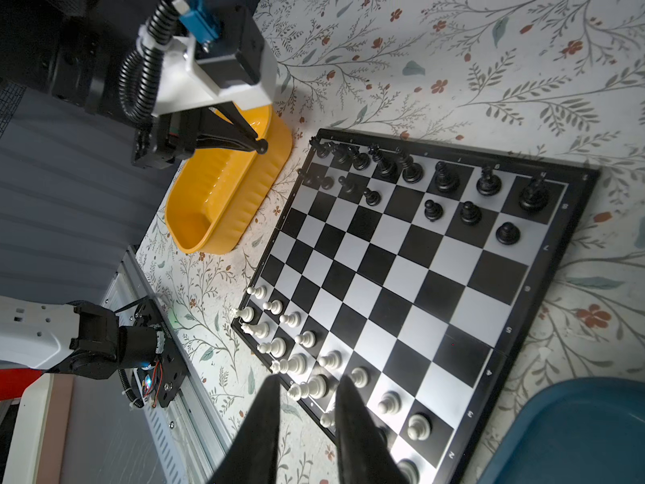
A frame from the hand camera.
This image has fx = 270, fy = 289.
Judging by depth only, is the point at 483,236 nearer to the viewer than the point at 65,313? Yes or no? Yes
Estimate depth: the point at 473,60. The point at 473,60 has a depth from the camera of 29.3 centimeters.
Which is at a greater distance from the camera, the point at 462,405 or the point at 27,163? Between the point at 462,405 and the point at 27,163, the object deeper in the scene is the point at 27,163.
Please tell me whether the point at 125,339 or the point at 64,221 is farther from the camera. Between the point at 125,339 and the point at 64,221, the more distant from the lens is the point at 64,221.
